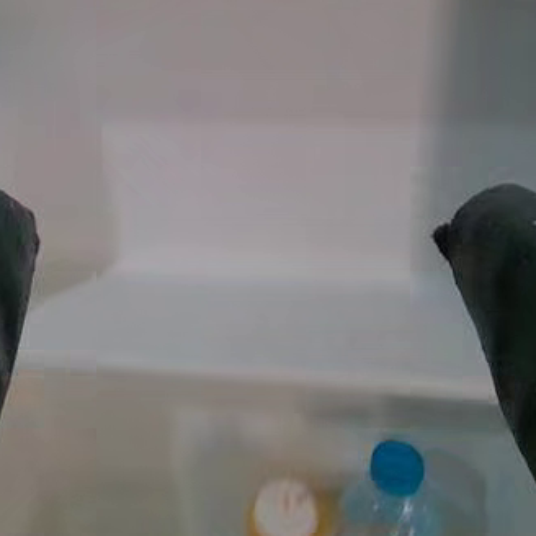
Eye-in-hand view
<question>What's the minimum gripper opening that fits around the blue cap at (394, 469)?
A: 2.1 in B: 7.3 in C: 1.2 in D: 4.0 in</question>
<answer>C: 1.2 in</answer>
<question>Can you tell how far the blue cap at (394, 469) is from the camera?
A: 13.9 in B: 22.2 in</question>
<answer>A: 13.9 in</answer>
